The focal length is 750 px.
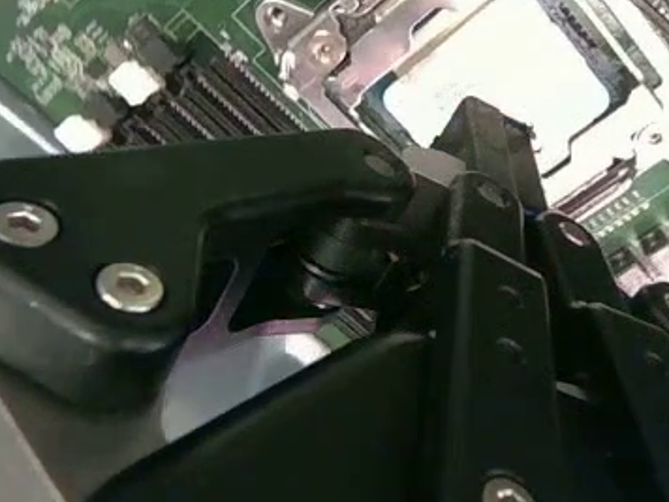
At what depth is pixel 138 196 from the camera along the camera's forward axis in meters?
0.09

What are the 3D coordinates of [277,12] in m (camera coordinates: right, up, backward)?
(-0.014, 0.058, -0.178)

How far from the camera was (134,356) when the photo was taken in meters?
0.07

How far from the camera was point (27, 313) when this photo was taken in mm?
70

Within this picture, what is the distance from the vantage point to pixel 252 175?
97mm

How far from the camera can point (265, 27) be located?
17.7 centimetres

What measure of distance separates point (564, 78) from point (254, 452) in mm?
131

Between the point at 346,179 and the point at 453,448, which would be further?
the point at 346,179

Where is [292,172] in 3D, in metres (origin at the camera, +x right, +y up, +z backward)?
(-0.005, 0.011, -0.101)

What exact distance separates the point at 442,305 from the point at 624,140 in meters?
0.11

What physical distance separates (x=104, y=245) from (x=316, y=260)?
0.04m

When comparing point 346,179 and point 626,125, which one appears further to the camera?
point 626,125

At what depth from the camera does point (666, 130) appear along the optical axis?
17.6 cm

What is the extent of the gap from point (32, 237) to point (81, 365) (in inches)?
0.53

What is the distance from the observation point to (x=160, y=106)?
0.19m

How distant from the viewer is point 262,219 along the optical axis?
0.10 meters

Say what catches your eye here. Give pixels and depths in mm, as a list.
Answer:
- chip (519, 78): 170 mm
